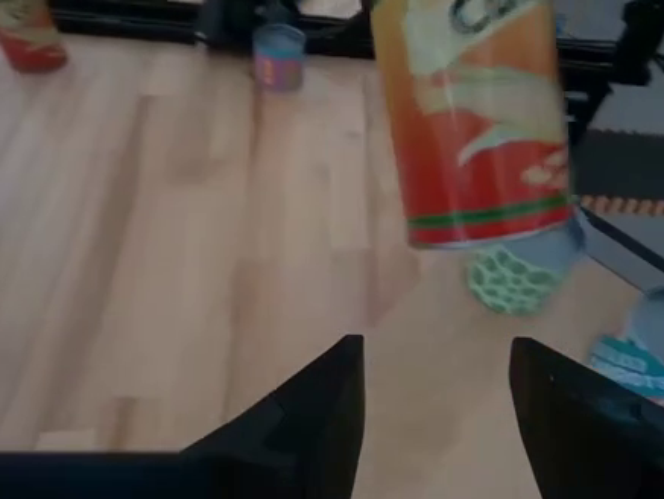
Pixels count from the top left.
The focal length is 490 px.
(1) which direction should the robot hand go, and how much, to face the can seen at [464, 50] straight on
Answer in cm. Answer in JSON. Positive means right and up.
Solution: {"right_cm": 1.1, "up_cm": 7.1}
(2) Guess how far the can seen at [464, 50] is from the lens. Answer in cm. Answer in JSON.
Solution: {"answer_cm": 17.0}
